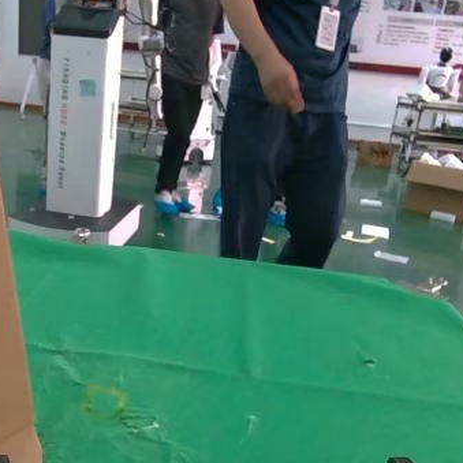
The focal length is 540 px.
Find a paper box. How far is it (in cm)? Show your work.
Location: (447, 190)
Edges: (451, 214), (456, 170)
Span in the image = √((456 − 451)² + (214 − 170)²) = 44 px
True span ≈ 31.0 cm
Depth = focal length × true span ÷ span in the image = 540 × 31.0 ÷ 44 = 380.5 cm
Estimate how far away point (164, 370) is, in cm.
52.3
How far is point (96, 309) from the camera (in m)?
0.64
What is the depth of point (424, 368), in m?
0.57
